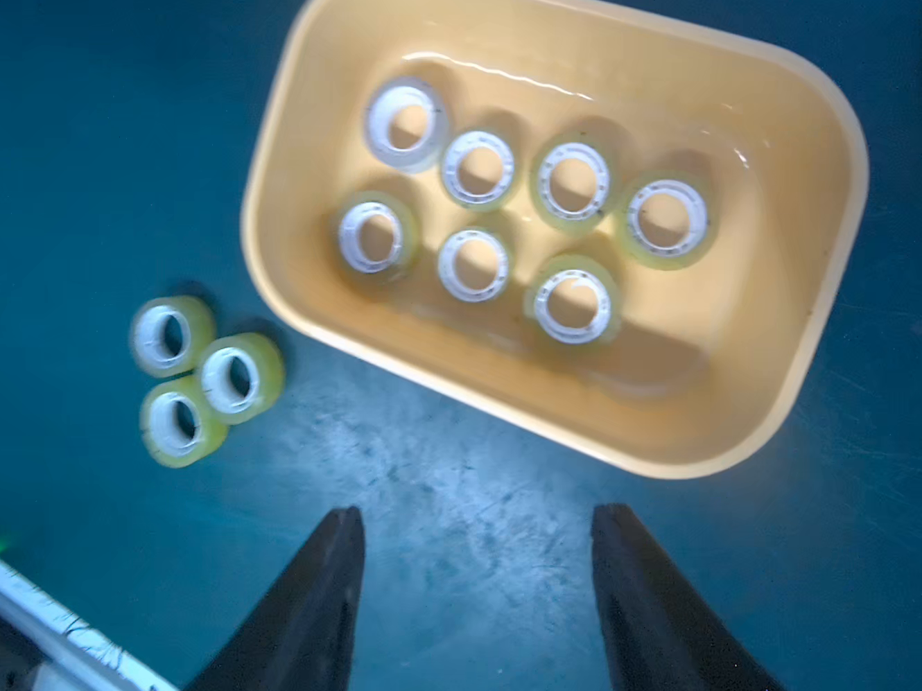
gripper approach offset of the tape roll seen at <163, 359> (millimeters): 171
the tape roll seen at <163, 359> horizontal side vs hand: left
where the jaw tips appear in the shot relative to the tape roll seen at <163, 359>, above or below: below
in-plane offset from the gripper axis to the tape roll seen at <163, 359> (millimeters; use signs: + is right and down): [-184, 76]
